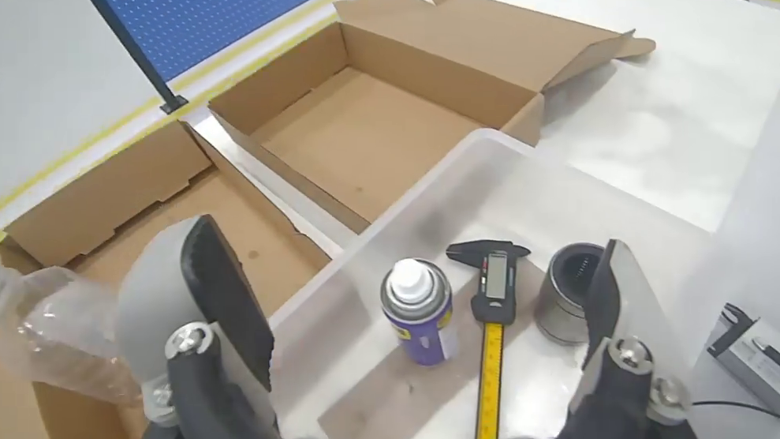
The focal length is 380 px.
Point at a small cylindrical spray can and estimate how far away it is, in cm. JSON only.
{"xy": [418, 313], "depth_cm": 21.7}
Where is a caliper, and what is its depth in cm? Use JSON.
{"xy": [489, 333], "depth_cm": 29.1}
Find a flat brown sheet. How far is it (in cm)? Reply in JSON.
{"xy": [388, 410], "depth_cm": 27.8}
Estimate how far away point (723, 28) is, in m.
0.50
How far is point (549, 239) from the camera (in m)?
0.34
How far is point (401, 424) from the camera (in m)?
0.27
